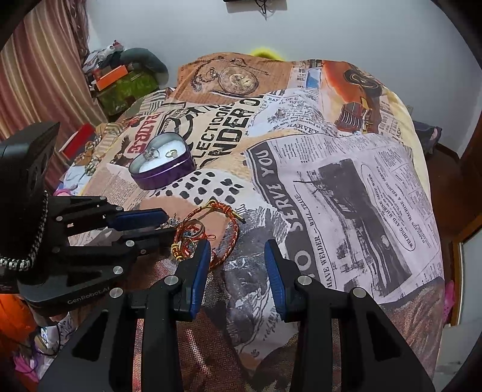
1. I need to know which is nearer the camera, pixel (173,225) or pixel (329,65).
Pixel (173,225)
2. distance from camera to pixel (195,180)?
About 0.202 meters
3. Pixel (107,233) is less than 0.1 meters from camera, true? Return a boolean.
False
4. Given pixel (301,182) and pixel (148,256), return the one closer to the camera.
Pixel (148,256)
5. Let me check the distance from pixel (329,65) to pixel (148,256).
About 0.797 meters
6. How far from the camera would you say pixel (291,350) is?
About 0.093 meters
